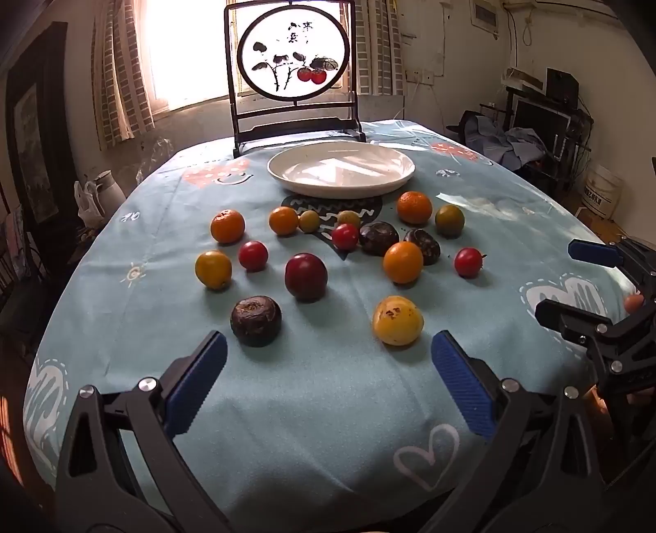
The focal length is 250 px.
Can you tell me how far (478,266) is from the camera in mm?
221

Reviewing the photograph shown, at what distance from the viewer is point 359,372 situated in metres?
0.161

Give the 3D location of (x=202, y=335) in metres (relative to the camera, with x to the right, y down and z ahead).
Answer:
(-0.108, 0.065, 0.191)

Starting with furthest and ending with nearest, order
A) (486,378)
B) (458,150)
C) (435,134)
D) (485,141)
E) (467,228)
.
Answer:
(485,141)
(435,134)
(458,150)
(467,228)
(486,378)

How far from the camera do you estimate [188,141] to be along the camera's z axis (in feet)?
3.508

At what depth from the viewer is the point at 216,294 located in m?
0.228

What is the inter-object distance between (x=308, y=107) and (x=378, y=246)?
553mm

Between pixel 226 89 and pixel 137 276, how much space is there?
114.2 cm

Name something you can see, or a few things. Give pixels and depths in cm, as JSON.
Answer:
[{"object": "empty white plate", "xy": [340, 169], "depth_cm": 45.1}, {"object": "blue tablecloth", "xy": [320, 394], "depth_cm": 14.8}, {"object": "dark red plum", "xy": [306, 277], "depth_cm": 20.8}, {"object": "yellow fruit", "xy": [397, 320], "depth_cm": 16.5}, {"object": "round painted panel", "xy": [292, 53], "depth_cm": 50.1}]

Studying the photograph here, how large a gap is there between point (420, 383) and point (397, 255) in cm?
11.4

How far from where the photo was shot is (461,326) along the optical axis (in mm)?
182

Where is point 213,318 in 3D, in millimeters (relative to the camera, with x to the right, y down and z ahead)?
(-103, 53, 206)

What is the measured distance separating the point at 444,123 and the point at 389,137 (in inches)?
38.71

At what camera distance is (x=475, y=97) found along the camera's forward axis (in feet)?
3.834

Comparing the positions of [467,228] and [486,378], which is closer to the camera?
[486,378]

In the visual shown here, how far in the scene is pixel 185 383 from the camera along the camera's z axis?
7.0cm

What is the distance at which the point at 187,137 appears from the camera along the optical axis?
105.5cm

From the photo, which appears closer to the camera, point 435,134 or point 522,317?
point 522,317
